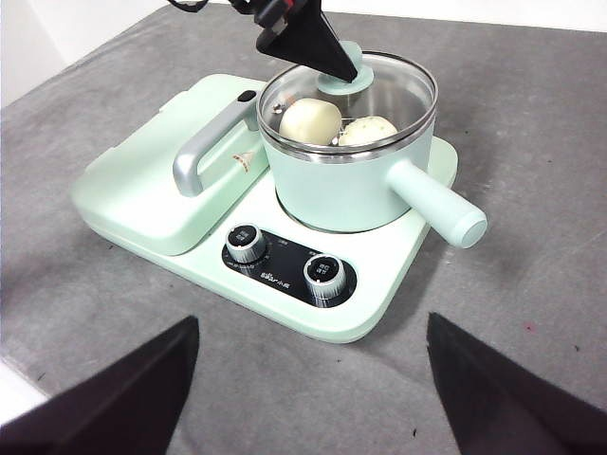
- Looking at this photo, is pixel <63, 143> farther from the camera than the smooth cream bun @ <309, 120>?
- yes
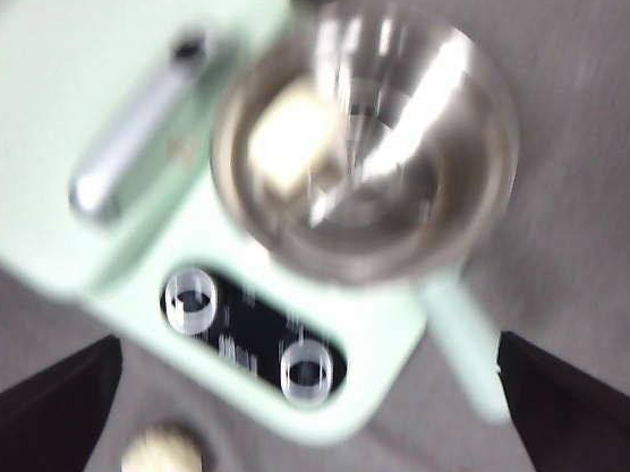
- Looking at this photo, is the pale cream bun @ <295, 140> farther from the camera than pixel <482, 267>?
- no
